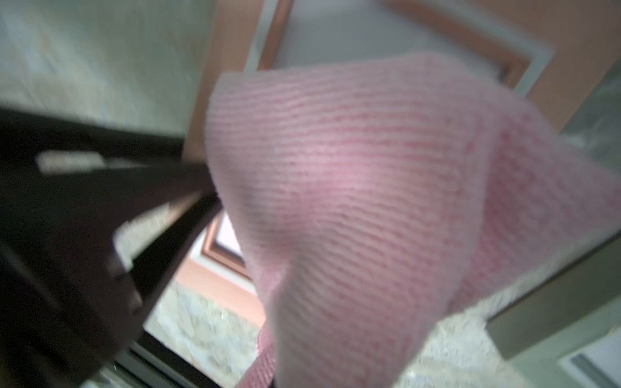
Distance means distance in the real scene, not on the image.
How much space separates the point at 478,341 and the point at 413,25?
17.2 centimetres

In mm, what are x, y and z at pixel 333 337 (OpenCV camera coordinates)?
(5, 35, 56)

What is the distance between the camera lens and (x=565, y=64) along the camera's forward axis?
0.292 ft

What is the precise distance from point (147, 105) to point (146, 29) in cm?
3.7

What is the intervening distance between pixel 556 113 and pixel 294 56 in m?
0.12

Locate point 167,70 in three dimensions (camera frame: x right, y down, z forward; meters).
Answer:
(-0.080, -0.063, 0.120)

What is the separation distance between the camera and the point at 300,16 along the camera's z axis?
0.10 metres

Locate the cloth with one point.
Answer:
(353, 202)

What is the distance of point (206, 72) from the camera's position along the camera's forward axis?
0.11 meters

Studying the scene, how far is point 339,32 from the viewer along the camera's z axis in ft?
0.31

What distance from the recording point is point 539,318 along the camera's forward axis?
11.3 centimetres

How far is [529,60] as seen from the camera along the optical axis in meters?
0.09

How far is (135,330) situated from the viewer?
2.96 inches

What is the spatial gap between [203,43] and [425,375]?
0.24 meters

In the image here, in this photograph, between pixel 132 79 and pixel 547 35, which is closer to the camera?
pixel 547 35

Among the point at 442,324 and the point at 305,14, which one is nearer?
the point at 305,14

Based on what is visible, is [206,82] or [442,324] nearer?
[206,82]

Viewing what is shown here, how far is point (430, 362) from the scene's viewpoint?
0.15 meters
